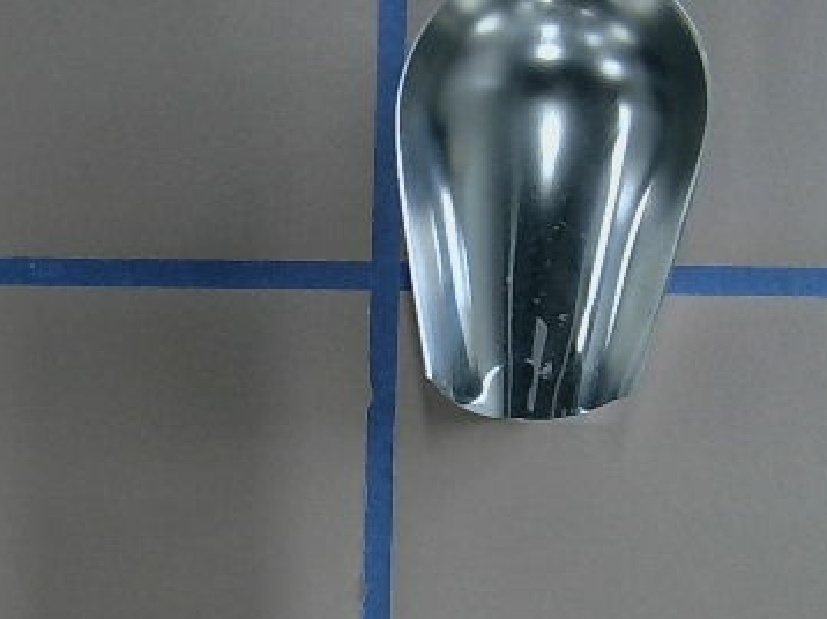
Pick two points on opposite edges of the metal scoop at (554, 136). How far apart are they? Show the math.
Real span ≈ 9.5 cm
Opposite edges: (396, 136), (703, 136)
Span in the image = 703 − 396 = 307 px
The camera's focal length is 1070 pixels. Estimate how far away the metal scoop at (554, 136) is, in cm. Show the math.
Distance from the camera = focal length × real span ÷ span in the image = 1070 × 9.5 ÷ 307 = 33.1 cm
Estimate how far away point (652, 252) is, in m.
0.338
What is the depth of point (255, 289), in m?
0.377
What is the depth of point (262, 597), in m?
0.376
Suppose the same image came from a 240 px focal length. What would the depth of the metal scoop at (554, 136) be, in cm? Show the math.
Distance from the camera = focal length × real span ÷ span in the image = 240 × 9.5 ÷ 307 = 7.4 cm
